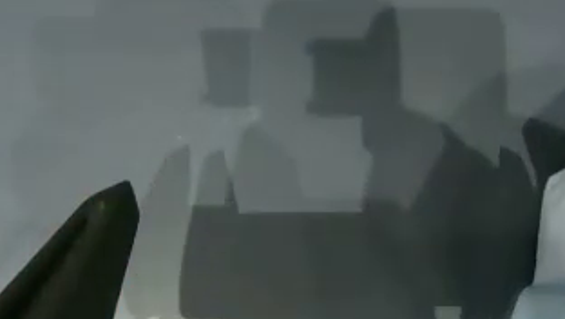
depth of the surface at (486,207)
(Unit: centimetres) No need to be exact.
19 centimetres

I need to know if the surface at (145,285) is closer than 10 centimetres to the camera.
no

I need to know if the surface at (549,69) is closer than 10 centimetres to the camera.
no

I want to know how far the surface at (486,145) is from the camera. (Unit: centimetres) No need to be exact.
20 centimetres

